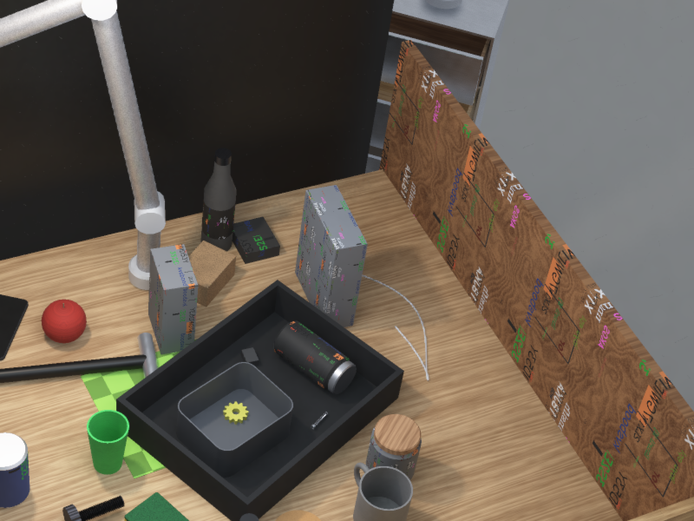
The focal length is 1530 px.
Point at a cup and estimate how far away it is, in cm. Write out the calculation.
Position in the image: (108, 440)
Edge pixels: (108, 410), (108, 474)
Apparent span = 474 - 410 = 64 px
True span ≈ 10.9 cm
Depth = focal length · true span / apparent span = 1530 · 10.9 / 64 = 260.6 cm
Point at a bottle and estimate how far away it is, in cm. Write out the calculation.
Position in the image: (219, 203)
Edge pixels: (204, 197), (235, 200)
Apparent span = √((235 - 204)² + (200 - 197)²) = 31 px
True span ≈ 5.8 cm
Depth = focal length · true span / apparent span = 1530 · 5.8 / 31 = 286.3 cm
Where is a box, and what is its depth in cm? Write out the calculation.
Position in the image: (172, 298)
Edge pixels: (173, 246), (173, 352)
Apparent span = 352 - 246 = 106 px
True span ≈ 19.5 cm
Depth = focal length · true span / apparent span = 1530 · 19.5 / 106 = 281.5 cm
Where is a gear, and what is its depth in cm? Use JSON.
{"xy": [235, 417], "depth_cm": 263.0}
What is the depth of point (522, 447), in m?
2.678
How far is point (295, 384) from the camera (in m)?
2.713
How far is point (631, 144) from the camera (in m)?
4.540
